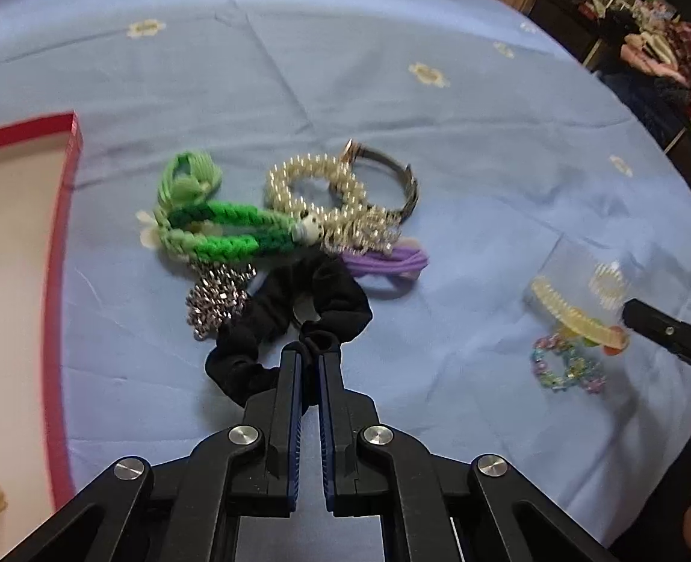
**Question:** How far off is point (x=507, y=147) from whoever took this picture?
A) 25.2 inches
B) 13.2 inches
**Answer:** B)

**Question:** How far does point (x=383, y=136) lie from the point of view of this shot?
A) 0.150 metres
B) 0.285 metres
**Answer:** B)

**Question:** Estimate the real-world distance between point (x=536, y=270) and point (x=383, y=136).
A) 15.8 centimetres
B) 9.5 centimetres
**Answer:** A)

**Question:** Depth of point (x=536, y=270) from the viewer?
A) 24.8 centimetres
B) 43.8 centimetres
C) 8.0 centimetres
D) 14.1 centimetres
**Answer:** A)

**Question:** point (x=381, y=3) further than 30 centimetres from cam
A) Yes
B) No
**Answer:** A)

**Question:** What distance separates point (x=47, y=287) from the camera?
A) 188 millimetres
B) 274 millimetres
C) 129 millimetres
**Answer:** C)

